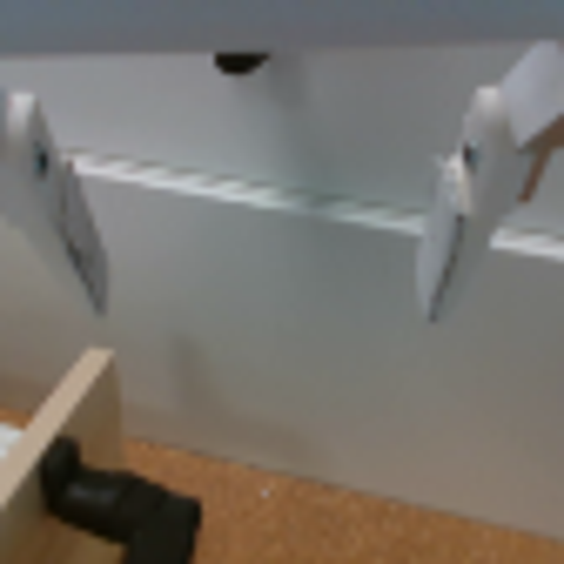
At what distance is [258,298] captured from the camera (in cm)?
46.2

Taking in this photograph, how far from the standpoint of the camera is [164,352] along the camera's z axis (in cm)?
51.1

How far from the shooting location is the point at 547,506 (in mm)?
501

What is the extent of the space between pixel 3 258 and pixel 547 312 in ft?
1.189

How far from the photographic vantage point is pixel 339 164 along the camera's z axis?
0.411 m

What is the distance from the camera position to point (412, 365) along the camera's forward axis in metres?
0.462

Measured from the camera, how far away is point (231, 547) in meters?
0.497

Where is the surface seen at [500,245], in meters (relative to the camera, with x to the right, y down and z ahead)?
(0.119, -0.021, 0.400)

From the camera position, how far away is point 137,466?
547 millimetres

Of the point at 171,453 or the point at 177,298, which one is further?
the point at 171,453

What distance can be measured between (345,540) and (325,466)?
0.179ft

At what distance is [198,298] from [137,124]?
0.120 meters

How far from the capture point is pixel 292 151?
1.358 ft

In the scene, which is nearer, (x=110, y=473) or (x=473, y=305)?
(x=110, y=473)

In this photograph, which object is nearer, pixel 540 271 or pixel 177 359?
pixel 540 271

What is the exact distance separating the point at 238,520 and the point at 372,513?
0.099m

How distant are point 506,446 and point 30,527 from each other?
30.4cm

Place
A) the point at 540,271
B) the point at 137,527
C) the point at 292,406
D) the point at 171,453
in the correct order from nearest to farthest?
the point at 137,527
the point at 540,271
the point at 292,406
the point at 171,453

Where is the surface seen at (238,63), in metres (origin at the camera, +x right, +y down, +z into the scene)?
(-0.023, -0.100, 0.323)

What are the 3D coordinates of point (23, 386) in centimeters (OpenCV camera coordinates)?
(-21.3, 8.3, 57.2)

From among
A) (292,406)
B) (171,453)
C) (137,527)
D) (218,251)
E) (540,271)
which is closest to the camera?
(137,527)

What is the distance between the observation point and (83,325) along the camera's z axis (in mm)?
516

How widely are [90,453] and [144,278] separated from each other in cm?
13.1
